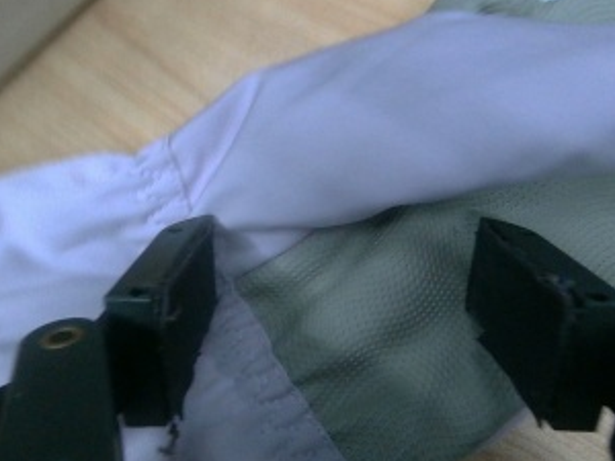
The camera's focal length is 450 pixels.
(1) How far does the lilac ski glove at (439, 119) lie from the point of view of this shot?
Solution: I'd estimate 8.3 centimeters.
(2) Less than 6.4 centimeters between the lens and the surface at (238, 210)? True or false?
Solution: false
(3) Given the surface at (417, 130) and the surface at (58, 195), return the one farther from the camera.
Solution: The surface at (58, 195), it's more distant.
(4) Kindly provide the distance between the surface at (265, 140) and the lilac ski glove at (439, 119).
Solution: I get 3.6 centimeters.
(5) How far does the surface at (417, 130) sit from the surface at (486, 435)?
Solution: I'd say 6.5 centimeters.
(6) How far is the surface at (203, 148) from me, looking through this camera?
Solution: Somewhere near 10.1 centimeters.
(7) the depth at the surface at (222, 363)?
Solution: 9.6 centimeters from the camera.
